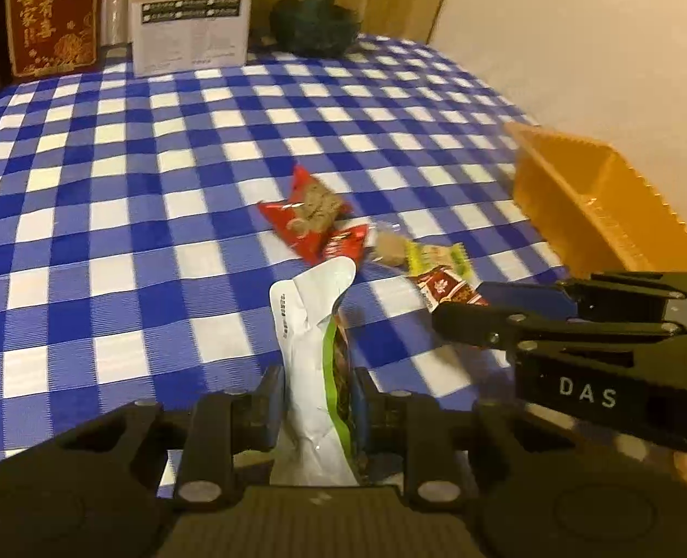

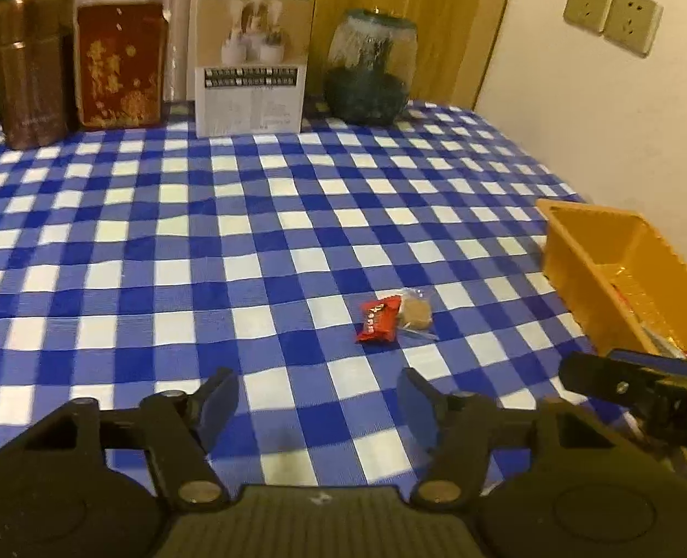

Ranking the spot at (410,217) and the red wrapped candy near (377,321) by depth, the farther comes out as the spot at (410,217).
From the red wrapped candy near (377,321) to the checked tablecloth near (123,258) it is 20 centimetres.
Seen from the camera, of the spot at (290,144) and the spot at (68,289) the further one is the spot at (290,144).
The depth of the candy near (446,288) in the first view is 20 centimetres.
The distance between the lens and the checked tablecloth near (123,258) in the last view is 29 centimetres.
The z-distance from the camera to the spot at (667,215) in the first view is 34 centimetres.
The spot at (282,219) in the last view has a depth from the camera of 36 centimetres.
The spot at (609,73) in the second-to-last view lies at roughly 41 centimetres from the camera.
